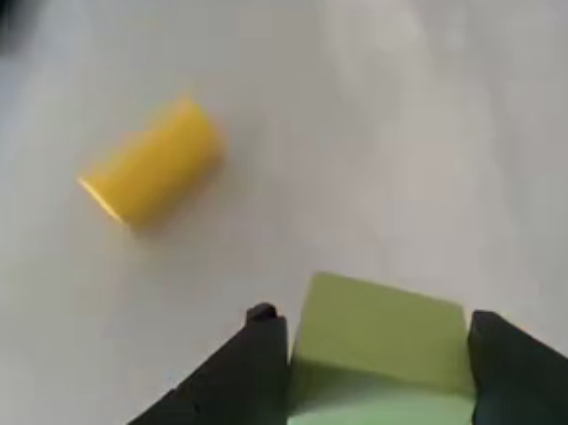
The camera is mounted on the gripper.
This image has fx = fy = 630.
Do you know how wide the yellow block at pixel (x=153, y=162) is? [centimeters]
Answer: 3.6 centimeters
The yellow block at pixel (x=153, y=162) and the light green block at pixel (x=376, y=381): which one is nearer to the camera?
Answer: The light green block
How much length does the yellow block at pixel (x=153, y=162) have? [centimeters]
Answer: 6.7 centimeters
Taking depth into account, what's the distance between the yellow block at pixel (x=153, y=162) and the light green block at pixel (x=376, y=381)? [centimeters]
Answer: 23.0 centimeters
